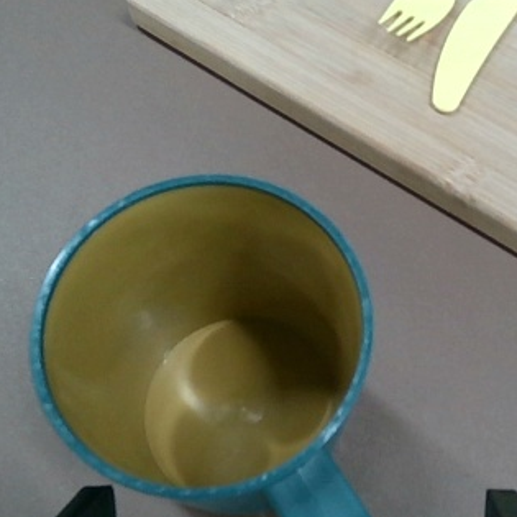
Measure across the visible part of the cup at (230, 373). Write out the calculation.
Physical size ≈ 7.6 cm
Edges: (171, 497), (311, 206)
Size in the image = sqrt((311 - 171)^2 + (497 - 206)^2) = 323 px
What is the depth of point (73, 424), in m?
0.15
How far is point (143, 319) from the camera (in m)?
0.21
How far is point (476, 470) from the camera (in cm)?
23.5
